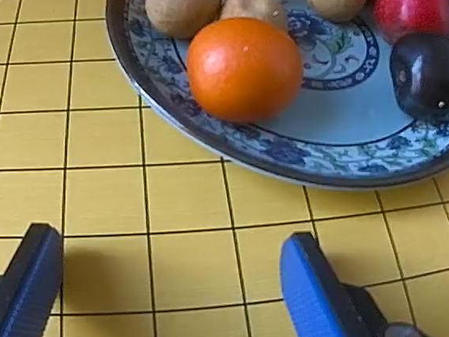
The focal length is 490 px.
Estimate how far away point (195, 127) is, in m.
0.135
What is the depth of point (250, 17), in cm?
13.9
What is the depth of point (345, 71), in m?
0.165
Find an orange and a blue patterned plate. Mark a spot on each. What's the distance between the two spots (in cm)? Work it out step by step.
Orange: pixel (244, 68), depth ~ 13.0 cm
Blue patterned plate: pixel (345, 132), depth ~ 14.8 cm
Difference across the image ~ 4.1 cm
Depth difference = 14.8 - 13.0 = 1.8 cm
Total distance = sqrt(difference across the image**2 + depth difference**2) = sqrt(4.1**2 + 1.8**2) = 4.5 cm
